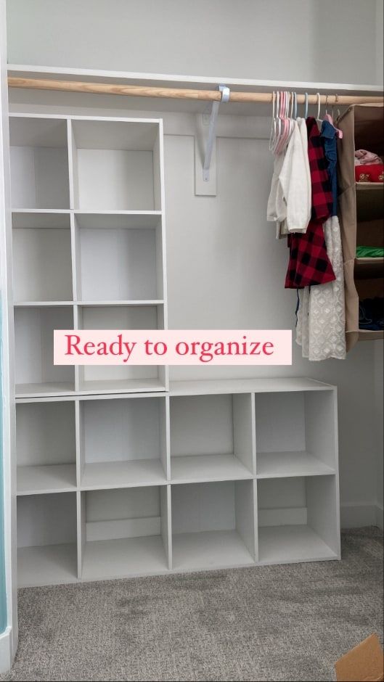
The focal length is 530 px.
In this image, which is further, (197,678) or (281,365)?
(281,365)

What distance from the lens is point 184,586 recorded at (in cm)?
199

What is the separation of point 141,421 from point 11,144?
1.33 metres

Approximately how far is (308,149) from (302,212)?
0.27 meters

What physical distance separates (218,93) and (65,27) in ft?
2.58

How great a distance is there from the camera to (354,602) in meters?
1.84

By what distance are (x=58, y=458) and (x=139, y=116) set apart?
1.56 meters

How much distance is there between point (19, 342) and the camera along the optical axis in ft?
7.62

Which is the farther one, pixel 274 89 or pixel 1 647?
pixel 274 89

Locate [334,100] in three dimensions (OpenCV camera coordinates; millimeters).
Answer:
(583, -987, 2180)

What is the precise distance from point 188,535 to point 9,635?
41.1 inches

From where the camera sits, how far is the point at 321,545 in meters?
2.28

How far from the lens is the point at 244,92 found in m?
2.19

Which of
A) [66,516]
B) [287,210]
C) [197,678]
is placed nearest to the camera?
[197,678]

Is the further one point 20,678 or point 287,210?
point 287,210

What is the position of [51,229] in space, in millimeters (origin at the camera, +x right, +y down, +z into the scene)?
(-616, -490, 2338)

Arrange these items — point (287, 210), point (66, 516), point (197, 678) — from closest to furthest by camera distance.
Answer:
1. point (197, 678)
2. point (287, 210)
3. point (66, 516)

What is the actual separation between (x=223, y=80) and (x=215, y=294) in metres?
0.89

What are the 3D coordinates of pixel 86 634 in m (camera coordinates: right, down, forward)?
(-0.33, 0.93, 1.69)

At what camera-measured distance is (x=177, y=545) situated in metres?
2.32

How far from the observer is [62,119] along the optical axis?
2.02 m

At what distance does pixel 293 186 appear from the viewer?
6.63 feet

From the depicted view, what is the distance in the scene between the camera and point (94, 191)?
237cm
